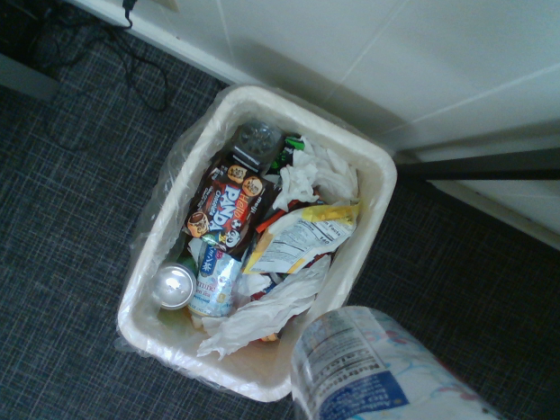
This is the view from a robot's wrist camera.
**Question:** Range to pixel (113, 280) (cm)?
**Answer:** ~73.2 centimeters

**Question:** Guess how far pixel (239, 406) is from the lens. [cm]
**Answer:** ~74.9 centimeters

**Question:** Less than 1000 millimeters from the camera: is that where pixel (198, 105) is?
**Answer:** yes

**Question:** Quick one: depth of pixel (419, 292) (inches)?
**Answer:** ~31.2 inches

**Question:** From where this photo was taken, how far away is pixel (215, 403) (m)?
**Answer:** ~0.747 meters

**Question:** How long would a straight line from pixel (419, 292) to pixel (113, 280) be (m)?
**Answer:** ~0.427 meters

